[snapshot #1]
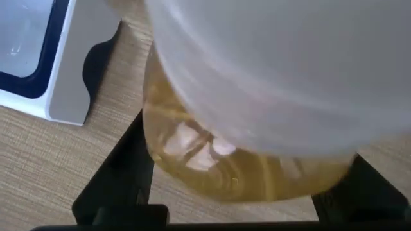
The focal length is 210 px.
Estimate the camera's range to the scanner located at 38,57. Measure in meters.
Roughly 0.142 m
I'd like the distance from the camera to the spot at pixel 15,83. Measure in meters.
Roughly 0.145 m
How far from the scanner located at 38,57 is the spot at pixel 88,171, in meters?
Roughly 0.101 m
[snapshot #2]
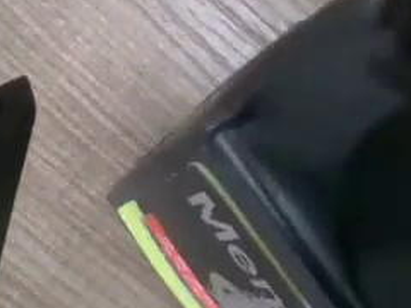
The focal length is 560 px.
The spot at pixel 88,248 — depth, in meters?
Roughly 0.154 m
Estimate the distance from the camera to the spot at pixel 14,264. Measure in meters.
Roughly 0.152 m
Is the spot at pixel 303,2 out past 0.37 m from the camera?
No
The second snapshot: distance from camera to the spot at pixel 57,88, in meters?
Roughly 0.151 m
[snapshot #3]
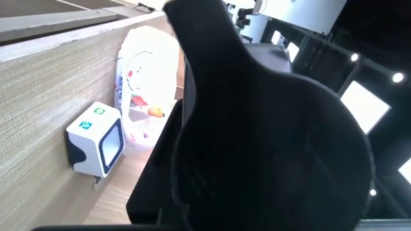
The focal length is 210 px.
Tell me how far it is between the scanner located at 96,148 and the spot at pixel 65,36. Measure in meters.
Roughly 0.182 m
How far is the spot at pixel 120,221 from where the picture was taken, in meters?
Roughly 0.556 m
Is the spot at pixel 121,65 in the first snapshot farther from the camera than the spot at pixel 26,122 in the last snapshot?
No
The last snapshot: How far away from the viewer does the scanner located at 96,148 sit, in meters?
Roughly 0.363 m
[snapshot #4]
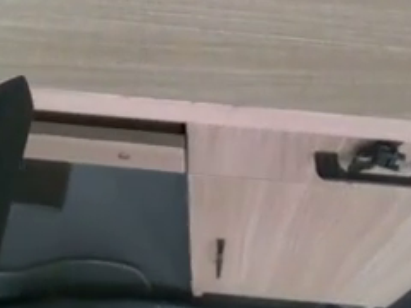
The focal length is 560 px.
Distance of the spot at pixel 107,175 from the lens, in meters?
Roughly 1.140 m
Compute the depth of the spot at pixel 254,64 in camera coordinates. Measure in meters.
Roughly 0.405 m
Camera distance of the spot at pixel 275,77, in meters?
Roughly 0.400 m
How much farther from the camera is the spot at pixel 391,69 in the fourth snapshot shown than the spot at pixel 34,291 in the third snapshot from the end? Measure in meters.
0.256 m
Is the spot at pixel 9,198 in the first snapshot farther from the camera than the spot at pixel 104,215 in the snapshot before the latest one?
No
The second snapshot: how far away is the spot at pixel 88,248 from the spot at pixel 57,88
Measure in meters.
Roughly 0.045 m
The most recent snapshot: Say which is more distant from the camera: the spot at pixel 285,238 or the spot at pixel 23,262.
The spot at pixel 23,262
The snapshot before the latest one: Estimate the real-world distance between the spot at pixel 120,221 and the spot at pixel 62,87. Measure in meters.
Roughly 0.412 m
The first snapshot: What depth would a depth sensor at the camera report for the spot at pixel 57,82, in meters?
Roughly 0.153 m
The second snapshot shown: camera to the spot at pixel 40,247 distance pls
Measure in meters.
Roughly 0.152 m
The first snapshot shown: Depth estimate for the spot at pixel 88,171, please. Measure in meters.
Roughly 0.187 m
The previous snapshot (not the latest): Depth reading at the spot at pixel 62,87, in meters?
Roughly 0.303 m
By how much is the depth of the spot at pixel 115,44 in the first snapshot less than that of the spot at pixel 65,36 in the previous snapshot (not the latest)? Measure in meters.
0.090 m
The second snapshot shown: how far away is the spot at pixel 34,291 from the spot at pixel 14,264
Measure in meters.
Roughly 0.009 m
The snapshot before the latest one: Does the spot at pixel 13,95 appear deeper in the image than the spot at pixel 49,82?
No
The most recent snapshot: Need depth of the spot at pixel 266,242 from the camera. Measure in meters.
Roughly 0.679 m
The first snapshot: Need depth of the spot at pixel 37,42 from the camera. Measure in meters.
Roughly 0.140 m
